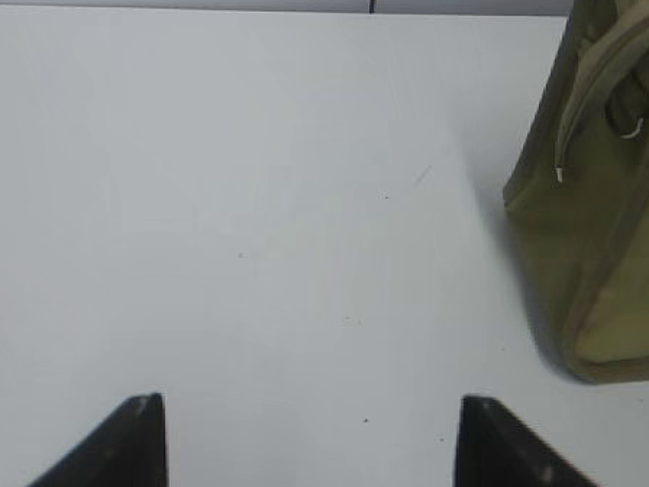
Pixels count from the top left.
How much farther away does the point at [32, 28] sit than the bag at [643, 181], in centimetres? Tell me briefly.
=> 34.0 cm.
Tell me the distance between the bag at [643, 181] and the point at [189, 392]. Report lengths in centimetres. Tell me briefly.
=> Roughly 26.8 cm.
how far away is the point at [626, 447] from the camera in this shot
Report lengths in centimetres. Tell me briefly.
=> Estimated at 40.7 cm.
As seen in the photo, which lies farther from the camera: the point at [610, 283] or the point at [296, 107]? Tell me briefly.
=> The point at [296, 107], I'd say.
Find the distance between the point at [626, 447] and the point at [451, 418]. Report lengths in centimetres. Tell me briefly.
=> About 9.8 cm, straight-line.
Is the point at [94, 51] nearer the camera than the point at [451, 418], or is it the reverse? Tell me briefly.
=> That would be the point at [451, 418].
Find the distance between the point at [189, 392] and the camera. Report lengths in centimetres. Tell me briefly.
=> The depth is 41.4 cm.
